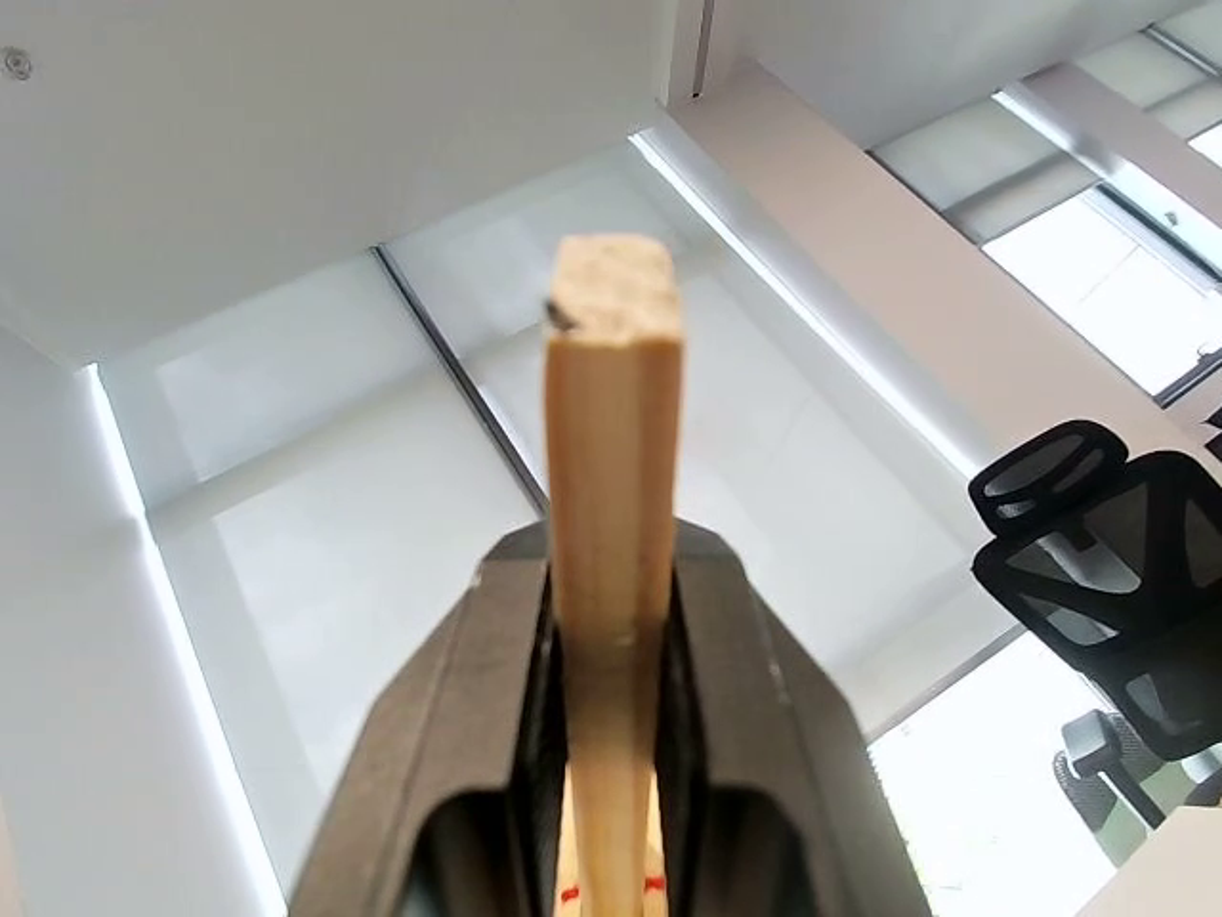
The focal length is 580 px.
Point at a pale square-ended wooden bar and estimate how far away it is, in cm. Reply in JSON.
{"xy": [613, 574], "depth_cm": 6.4}
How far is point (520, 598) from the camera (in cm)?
6.9
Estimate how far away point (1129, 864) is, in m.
0.543
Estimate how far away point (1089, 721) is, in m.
1.075
